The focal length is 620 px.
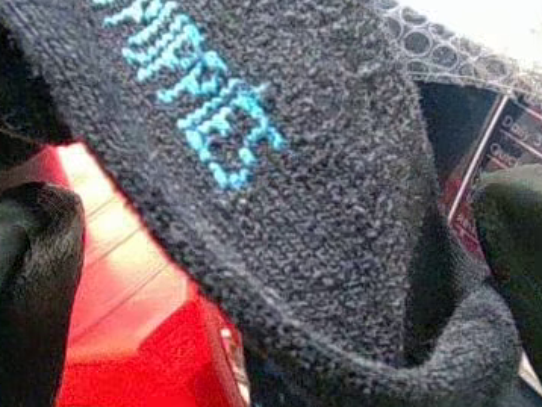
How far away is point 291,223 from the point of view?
0.059m

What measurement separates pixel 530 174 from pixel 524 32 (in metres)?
0.076

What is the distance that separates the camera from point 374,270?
0.201ft

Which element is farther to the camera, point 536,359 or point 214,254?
point 536,359

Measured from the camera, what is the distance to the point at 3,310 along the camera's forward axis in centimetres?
6.3

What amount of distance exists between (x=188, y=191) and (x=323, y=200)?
1.3 cm

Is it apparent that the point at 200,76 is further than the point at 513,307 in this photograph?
No

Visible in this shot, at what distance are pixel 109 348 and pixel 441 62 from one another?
28.4 centimetres

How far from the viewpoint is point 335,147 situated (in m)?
0.061

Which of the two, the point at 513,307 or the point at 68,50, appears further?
the point at 513,307

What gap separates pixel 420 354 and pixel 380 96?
0.028 m

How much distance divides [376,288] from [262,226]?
13mm

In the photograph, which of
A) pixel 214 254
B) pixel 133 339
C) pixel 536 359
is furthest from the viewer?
pixel 133 339

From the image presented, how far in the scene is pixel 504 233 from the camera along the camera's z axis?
91mm

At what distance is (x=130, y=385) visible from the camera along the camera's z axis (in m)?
0.393

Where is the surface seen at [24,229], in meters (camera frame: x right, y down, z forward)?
(-0.030, 0.003, 0.074)

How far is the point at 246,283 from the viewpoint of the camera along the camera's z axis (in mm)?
56

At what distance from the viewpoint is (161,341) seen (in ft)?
1.249

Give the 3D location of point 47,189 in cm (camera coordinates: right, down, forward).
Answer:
(-3.2, -0.2, 8.6)

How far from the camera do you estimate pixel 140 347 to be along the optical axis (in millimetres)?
373

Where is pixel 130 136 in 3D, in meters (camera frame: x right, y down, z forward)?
(-0.013, -0.006, 0.057)

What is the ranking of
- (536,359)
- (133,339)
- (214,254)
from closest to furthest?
(214,254) < (536,359) < (133,339)
